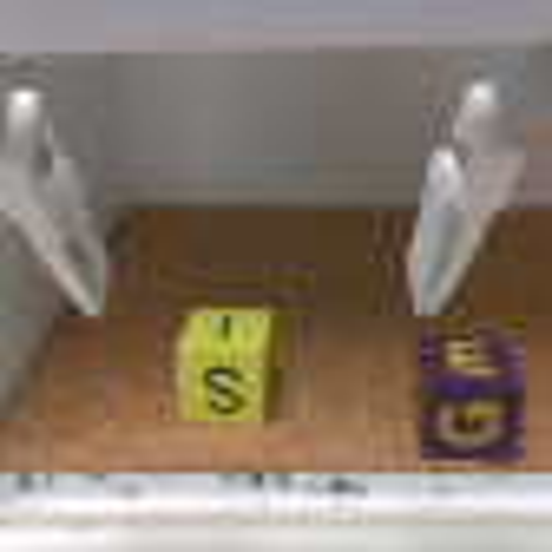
(1) The spot at pixel [207, 410] is how far from the camera (cm)? A rough figure will do. Use a full sentence.
Solution: Relative to the camera, the spot at pixel [207, 410] sits at a depth of 28 cm.
(2) The spot at pixel [483, 49] is how far from the camera (cm)? A rough figure will do. Use a full sentence.
Solution: Relative to the camera, the spot at pixel [483, 49] sits at a depth of 50 cm.
(3) The spot at pixel [384, 437] is how far from the camera (cm)? A rough figure will do. Use a full sentence.
Solution: Relative to the camera, the spot at pixel [384, 437] sits at a depth of 27 cm.
(4) The spot at pixel [535, 371] is how far from the camera (cm)? A rough figure will do. Use a full sentence.
Solution: Relative to the camera, the spot at pixel [535, 371] sits at a depth of 31 cm.
